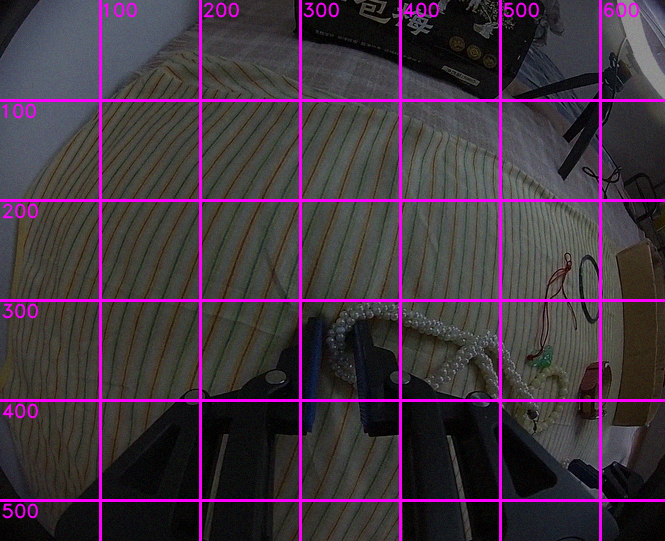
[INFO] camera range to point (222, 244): 12 centimeters.
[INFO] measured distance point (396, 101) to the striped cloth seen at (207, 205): 16 centimeters.
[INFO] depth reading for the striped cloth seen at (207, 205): 12 centimeters.
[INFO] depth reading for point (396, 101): 17 centimeters.
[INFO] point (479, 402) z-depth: 6 centimeters.
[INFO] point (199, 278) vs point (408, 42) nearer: Point (199, 278).
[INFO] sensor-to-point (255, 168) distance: 13 centimeters.
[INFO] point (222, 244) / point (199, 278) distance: 2 centimeters.
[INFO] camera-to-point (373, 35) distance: 17 centimeters.
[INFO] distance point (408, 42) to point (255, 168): 20 centimeters.
